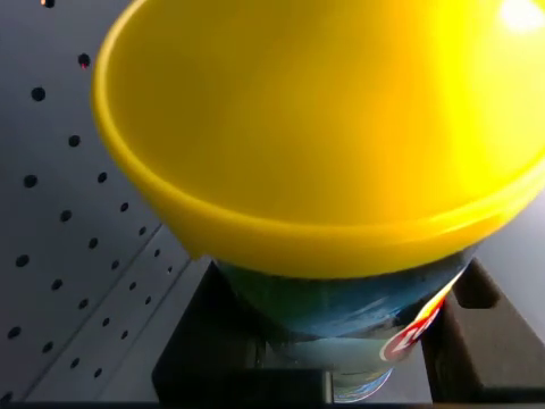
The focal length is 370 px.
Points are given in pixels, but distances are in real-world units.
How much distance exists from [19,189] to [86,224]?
40mm

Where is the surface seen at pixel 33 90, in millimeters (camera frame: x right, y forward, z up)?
(-105, 174, 51)

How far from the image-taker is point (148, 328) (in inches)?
10.28

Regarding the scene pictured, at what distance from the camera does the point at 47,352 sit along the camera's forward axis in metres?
0.21

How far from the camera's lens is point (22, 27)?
0.531ft

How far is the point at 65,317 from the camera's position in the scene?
21.0 centimetres

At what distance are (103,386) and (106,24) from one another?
0.699 ft

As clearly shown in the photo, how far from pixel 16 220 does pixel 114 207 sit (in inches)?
1.98

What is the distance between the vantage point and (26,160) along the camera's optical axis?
17.5 cm

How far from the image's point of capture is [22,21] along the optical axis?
0.16 meters

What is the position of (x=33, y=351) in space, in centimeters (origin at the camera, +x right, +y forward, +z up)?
(-12.2, 19.9, -7.6)

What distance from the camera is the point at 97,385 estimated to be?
23.8cm

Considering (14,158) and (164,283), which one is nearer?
(14,158)

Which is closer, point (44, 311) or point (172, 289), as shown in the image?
point (44, 311)

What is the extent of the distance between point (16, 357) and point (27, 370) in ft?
0.04

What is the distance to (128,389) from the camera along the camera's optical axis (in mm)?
238

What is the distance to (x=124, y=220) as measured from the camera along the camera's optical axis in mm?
229

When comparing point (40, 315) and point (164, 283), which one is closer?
point (40, 315)

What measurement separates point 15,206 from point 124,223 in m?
0.06

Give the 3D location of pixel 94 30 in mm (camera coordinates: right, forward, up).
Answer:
(-85, 187, 84)

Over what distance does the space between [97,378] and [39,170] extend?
137mm
